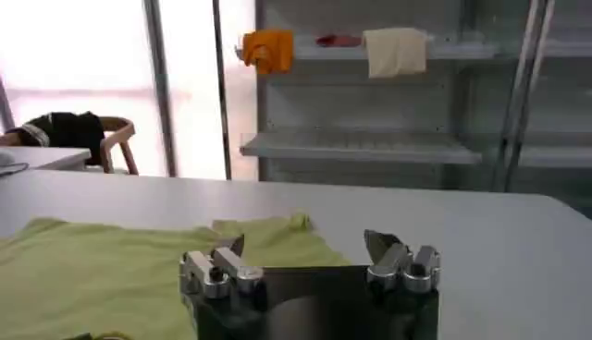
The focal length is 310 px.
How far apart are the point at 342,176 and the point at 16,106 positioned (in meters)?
2.324

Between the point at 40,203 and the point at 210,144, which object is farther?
the point at 210,144

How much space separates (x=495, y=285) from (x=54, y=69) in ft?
8.474

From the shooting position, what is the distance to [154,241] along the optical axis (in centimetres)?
43.5

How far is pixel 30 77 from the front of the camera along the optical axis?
2.025 m

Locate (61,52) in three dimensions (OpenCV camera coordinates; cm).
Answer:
(-151.5, -78.7, 192.8)

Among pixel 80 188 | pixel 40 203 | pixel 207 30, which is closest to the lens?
pixel 40 203

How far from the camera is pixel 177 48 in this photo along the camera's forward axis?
1.776 m

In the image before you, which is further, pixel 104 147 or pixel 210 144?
pixel 210 144

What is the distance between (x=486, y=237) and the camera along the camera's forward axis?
1.462 ft

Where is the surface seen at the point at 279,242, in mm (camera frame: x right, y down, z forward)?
(-28, 94, 434)

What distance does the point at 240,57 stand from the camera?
1.165m

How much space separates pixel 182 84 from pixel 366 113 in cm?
111.6

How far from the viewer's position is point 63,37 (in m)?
1.894

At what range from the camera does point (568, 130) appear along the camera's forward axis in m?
1.340

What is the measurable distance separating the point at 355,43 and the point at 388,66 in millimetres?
188

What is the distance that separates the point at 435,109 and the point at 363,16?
535mm

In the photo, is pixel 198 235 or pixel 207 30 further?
pixel 207 30

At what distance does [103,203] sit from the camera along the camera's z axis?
571 millimetres

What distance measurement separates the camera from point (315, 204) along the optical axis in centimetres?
55.8

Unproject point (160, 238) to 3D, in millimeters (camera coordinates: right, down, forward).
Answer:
(-202, 91, 443)

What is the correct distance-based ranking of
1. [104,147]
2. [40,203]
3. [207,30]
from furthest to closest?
[207,30], [104,147], [40,203]

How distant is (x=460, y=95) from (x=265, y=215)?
1.231m
